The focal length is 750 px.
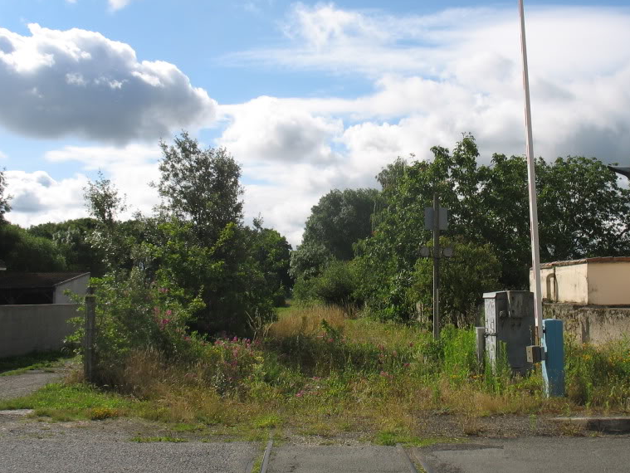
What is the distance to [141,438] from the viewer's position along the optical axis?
854cm

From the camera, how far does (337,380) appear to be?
11944mm

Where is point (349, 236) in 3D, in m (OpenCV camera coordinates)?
(3.10, 0.03, 67.58)

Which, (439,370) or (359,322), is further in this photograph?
(359,322)

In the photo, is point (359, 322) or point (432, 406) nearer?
point (432, 406)

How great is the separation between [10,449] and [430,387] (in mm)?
5770

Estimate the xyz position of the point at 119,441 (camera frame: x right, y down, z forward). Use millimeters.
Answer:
(-2148, 2258, 8398)

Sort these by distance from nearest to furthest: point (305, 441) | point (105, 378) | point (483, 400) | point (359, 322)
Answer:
point (305, 441), point (483, 400), point (105, 378), point (359, 322)

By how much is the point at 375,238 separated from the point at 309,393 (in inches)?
787

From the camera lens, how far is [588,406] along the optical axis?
976 cm

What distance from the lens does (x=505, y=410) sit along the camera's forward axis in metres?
9.75

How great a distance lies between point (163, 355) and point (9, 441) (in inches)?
166

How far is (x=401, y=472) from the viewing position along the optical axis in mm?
6966

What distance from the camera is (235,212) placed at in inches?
934

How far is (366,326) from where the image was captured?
23745mm

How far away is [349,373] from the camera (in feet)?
41.5

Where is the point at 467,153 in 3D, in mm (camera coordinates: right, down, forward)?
(6096, -3328, 29393)

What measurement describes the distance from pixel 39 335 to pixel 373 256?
44.3 feet

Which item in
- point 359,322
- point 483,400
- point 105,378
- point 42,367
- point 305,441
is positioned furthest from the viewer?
point 359,322

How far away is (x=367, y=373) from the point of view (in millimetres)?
12792

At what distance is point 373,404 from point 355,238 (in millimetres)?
56857

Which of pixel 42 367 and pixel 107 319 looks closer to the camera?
pixel 107 319

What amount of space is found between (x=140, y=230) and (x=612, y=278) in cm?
1390
